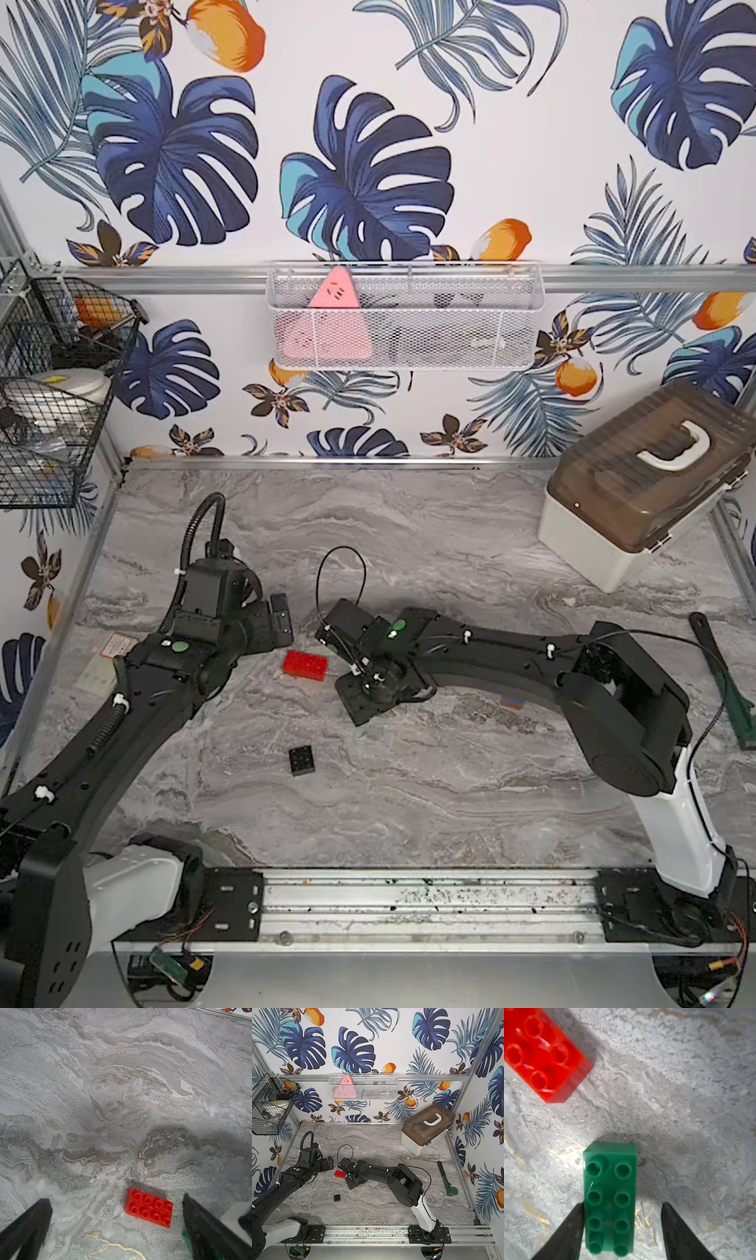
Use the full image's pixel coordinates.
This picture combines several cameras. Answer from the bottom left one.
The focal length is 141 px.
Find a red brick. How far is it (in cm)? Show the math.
Position in the image: (149, 1207)
Edges: (126, 1200), (171, 1216)
Size in the image = sqrt((171 - 126)^2 + (1216 - 1200)^2) = 48 px
Actual size ≈ 6.8 cm
Distance = focal length * actual size / size in the image = 141 * 6.8 / 48 = 20.0 cm
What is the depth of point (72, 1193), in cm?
20.3
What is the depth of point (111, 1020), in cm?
30.7
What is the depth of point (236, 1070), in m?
0.322
